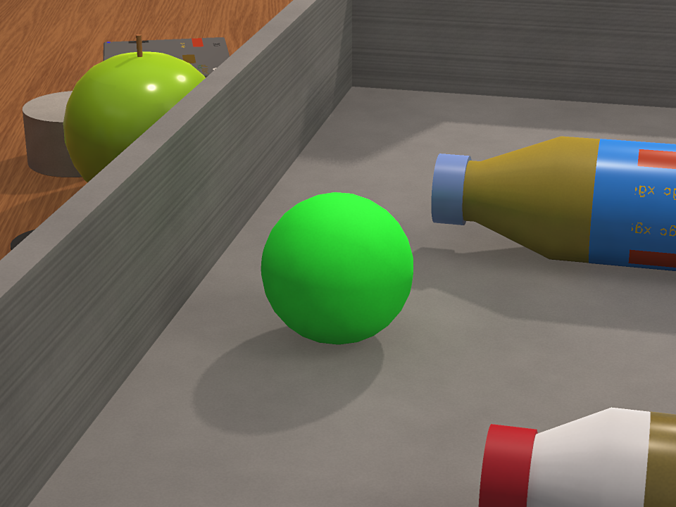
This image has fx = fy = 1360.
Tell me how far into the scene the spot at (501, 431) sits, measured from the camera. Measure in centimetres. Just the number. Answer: 38.3
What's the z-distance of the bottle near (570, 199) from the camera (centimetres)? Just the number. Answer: 55.2
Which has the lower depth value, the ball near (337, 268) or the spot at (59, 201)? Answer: ball near (337, 268)
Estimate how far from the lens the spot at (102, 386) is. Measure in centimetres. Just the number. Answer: 46.8
